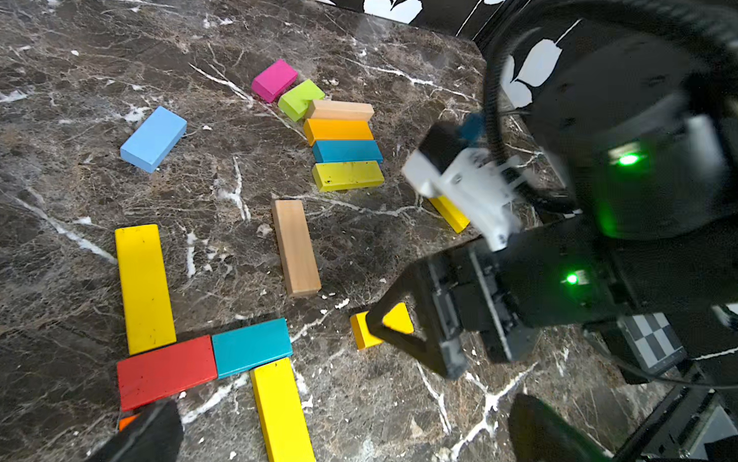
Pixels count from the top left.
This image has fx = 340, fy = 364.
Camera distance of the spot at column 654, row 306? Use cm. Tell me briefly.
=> About 18.0 cm.
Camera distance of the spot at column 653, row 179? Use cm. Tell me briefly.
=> About 13.4 cm.
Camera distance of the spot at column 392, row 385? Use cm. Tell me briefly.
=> About 33.0 cm.
